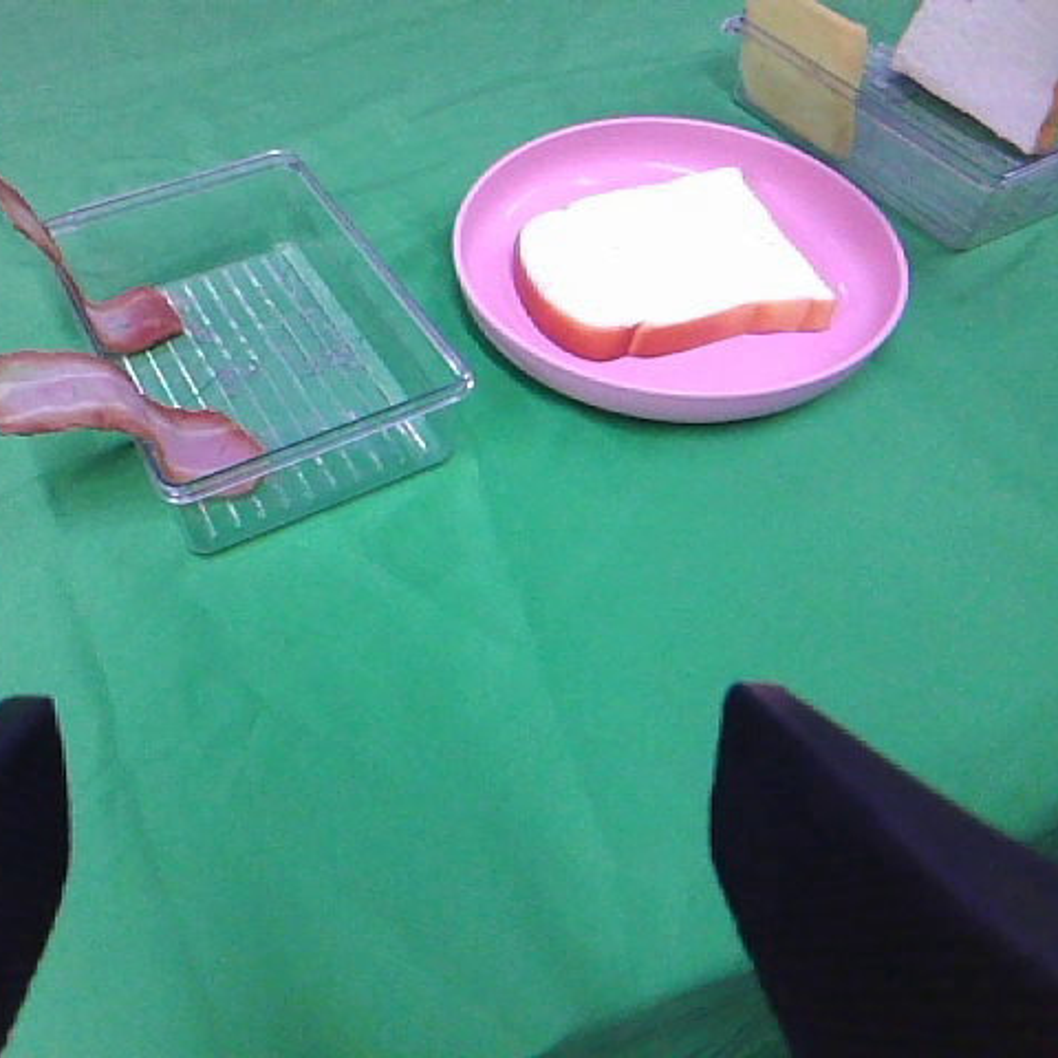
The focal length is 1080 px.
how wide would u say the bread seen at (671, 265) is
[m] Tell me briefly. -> It's about 0.131 meters across.
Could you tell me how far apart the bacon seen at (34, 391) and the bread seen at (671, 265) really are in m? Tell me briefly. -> Estimated: 0.294 meters.
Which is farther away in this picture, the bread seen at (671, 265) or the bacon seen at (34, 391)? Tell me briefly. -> My answer is the bread.
